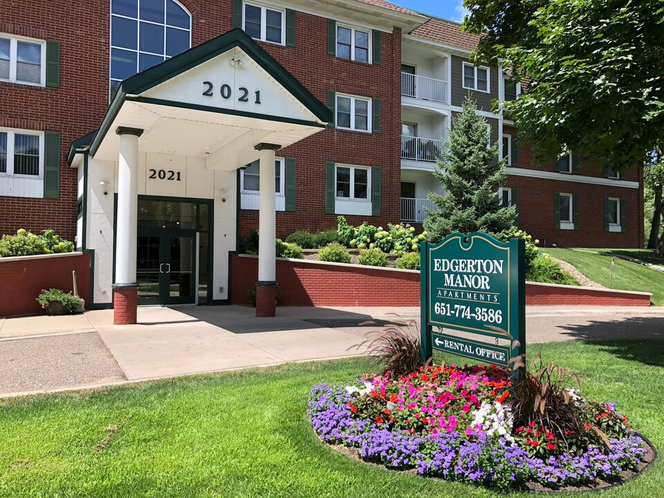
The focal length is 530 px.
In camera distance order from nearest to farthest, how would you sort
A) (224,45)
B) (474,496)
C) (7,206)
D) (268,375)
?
(474,496)
(268,375)
(224,45)
(7,206)

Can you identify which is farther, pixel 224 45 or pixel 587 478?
pixel 224 45

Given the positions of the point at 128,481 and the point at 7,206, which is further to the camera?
the point at 7,206

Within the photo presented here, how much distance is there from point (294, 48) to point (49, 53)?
27.3 ft

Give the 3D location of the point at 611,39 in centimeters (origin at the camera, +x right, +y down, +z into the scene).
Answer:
(413, -310, 784)

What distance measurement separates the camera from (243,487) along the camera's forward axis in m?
3.52

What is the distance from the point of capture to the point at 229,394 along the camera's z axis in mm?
5668

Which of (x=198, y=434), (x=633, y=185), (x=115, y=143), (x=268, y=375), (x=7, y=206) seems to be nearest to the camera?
(x=198, y=434)

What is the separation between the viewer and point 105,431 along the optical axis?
177 inches

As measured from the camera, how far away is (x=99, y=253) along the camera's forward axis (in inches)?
559

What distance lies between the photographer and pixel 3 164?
15.4 meters

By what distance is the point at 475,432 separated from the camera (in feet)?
13.1

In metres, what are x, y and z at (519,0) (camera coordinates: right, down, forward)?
(4.23, -5.60, 11.91)

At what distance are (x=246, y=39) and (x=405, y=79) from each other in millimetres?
15465

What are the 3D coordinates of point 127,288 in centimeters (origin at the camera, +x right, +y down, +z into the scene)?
(-422, 81, 1092)

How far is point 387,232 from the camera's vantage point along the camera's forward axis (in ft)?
64.8

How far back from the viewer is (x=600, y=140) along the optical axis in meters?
8.42

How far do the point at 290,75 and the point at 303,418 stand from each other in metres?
7.73

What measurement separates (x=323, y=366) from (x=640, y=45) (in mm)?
6586

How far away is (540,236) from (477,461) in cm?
2565

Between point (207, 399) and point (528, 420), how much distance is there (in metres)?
3.12

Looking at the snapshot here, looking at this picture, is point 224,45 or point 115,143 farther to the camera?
point 115,143

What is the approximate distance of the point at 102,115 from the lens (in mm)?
16516
